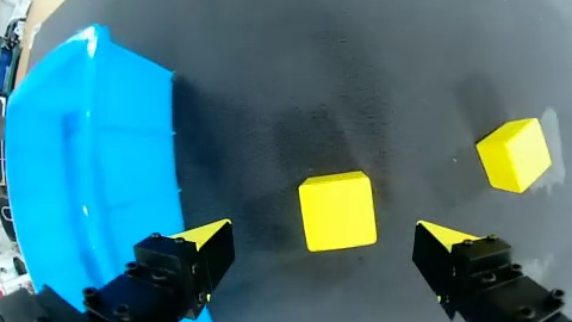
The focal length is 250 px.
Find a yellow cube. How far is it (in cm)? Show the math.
Position in the image: (336, 202)
Endpoints: (302, 216), (374, 206)
Apparent size = sqrt((374 - 302)^2 + (216 - 206)^2) = 73 px
True size: about 3.1 cm
Depth = focal length * true size / apparent size = 250 * 3.1 / 73 = 10.6 cm
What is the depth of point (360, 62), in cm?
13.4
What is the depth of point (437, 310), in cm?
12.2
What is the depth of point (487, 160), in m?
0.12
